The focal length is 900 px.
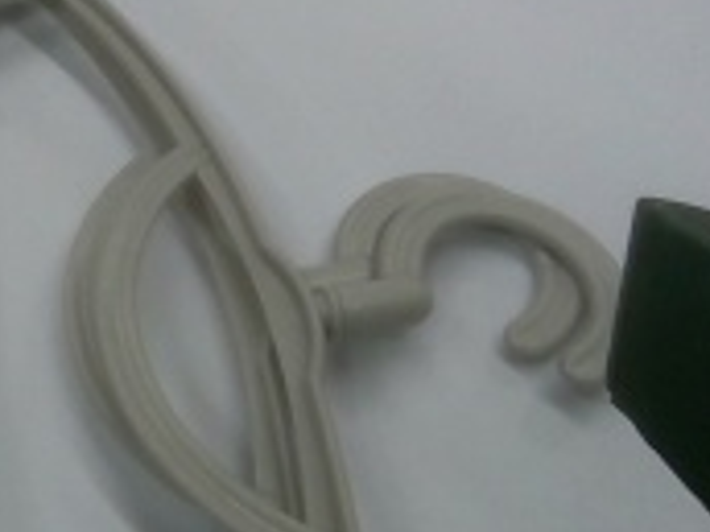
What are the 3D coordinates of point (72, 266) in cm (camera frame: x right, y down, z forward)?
(-7.5, 0.0, 22.9)

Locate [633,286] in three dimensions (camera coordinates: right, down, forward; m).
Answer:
(0.029, 0.002, 0.104)

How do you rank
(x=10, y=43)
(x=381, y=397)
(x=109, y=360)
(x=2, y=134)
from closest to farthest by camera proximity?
(x=109, y=360), (x=381, y=397), (x=2, y=134), (x=10, y=43)

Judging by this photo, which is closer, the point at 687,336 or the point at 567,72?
the point at 687,336

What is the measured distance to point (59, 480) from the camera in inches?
8.02

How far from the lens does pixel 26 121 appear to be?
26.9cm

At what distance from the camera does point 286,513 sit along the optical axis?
0.200 meters

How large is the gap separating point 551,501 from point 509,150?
0.109m

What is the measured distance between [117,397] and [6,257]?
0.066m

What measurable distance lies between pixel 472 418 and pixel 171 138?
111mm

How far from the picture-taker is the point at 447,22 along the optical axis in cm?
31.7

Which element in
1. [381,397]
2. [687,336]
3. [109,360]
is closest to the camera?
[687,336]

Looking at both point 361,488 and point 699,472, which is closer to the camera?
point 699,472

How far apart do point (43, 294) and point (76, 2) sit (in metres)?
0.104

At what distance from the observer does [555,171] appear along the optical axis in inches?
10.98

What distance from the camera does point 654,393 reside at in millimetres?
103

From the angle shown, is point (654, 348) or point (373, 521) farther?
point (373, 521)

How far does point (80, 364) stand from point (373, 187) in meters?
0.097

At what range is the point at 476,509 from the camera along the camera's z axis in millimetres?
213

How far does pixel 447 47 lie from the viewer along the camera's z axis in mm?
309

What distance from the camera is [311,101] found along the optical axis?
0.942ft

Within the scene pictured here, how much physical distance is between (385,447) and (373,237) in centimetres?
5.9

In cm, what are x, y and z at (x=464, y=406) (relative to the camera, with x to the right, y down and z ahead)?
(2.5, 3.3, 22.8)
